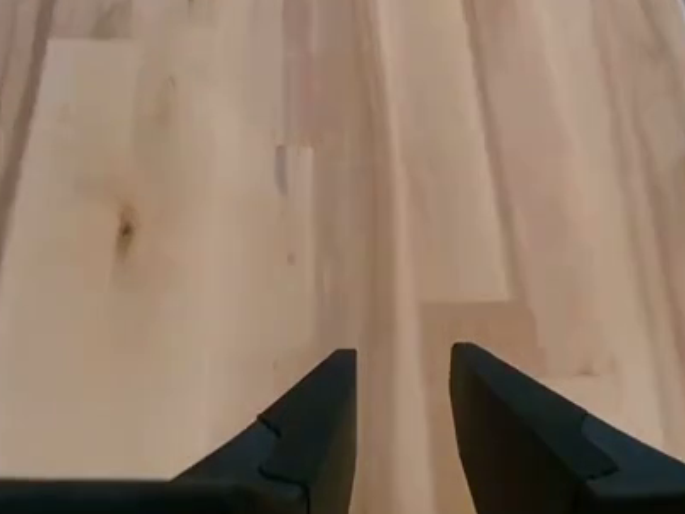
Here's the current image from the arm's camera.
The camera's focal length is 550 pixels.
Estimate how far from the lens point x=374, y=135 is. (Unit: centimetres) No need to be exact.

29 centimetres.

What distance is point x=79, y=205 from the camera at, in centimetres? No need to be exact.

26 centimetres from the camera.

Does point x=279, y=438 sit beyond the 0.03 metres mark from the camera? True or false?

True.

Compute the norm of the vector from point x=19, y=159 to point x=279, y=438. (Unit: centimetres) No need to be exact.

My estimate is 26 centimetres.

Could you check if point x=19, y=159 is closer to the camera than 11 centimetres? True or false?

False.

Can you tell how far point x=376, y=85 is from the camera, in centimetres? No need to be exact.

The depth is 30 centimetres.

